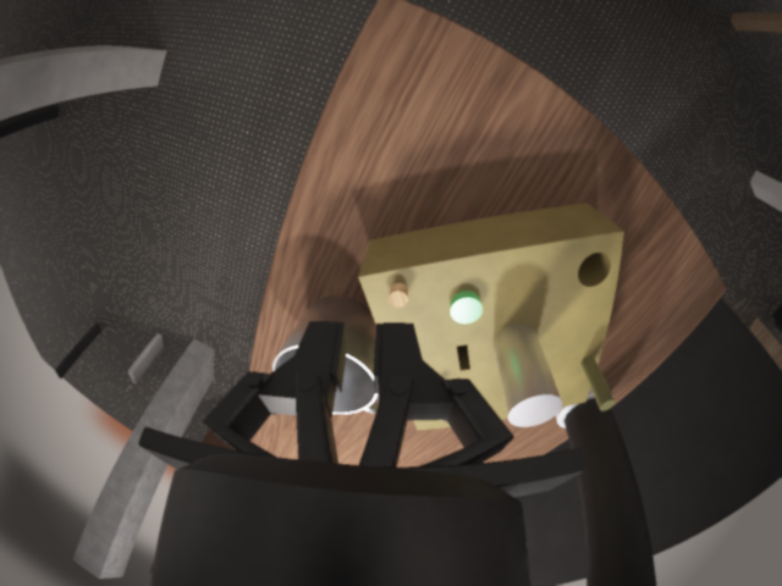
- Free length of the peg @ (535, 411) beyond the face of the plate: 2.7 inches
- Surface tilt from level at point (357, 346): 86°
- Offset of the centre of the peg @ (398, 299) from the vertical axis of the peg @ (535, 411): 4.0 inches
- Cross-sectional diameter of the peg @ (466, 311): 0.9 inches
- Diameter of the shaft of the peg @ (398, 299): 0.5 inches
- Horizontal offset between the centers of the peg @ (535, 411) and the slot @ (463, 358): 1.7 inches
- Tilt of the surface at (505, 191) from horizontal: 0°
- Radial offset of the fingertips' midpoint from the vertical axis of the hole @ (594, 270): 5.9 inches
